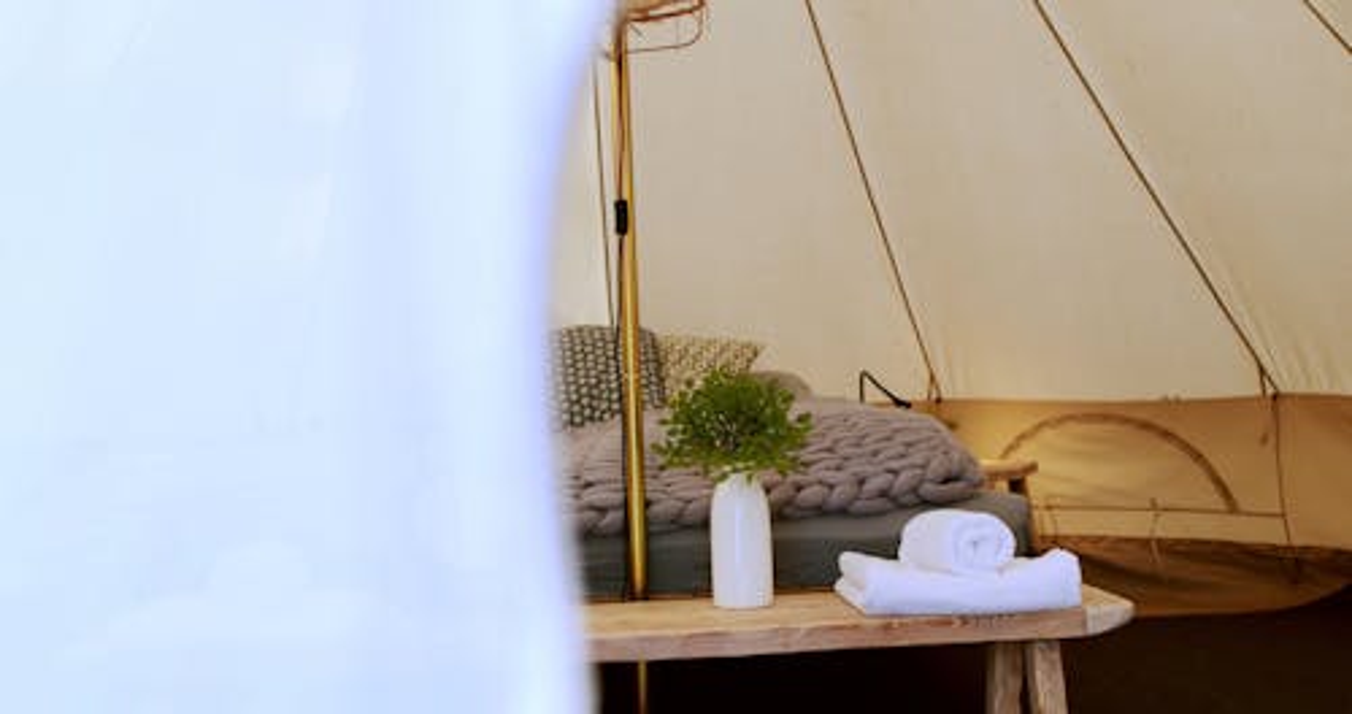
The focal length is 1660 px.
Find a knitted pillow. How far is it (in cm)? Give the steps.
Location: (598, 374)
Edge pixels: (555, 385), (661, 358)
Span in the image = sqrt((661 - 555)^2 + (385 - 358)^2) = 109 px
Physical span ≈ 29.9 cm
Depth = focal length * physical span / span in the image = 1660 * 29.9 / 109 = 455.4 cm
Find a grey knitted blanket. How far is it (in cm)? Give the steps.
Location: (826, 480)
Edge pixels: (566, 485), (972, 458)
Span in the image = sqrt((972 - 566)^2 + (485 - 458)^2) = 407 px
Physical span ≈ 84.0 cm
Depth = focal length * physical span / span in the image = 1660 * 84.0 / 407 = 342.6 cm
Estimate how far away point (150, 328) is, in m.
2.38
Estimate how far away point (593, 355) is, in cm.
462.3
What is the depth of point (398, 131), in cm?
247.7
